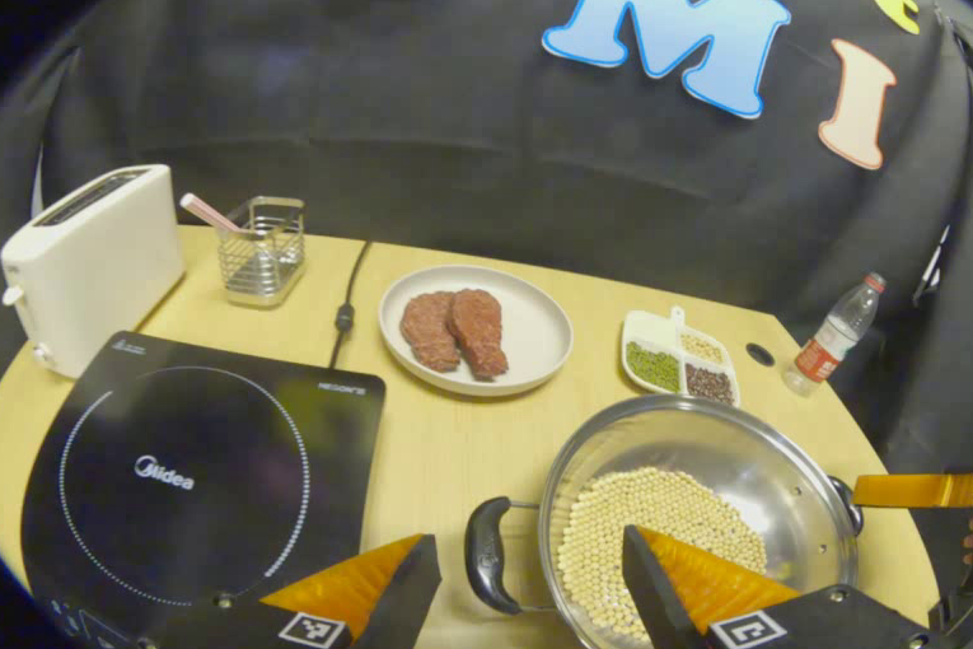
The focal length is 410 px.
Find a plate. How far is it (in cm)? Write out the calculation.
Location: (536, 345)
Opposite edges: (379, 315), (571, 347)
Apparent size = √((571 - 379)² + (347 - 315)²) = 195 px
True size ≈ 21.5 cm
Distance = focal length · true size / apparent size = 410 · 21.5 / 195 = 45.2 cm
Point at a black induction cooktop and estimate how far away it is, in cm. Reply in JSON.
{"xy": [207, 462], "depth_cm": 20.0}
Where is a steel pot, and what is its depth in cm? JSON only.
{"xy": [670, 430], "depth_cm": 33.1}
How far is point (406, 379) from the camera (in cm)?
37.8
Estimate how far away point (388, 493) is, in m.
0.277
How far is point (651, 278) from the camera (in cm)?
69.7
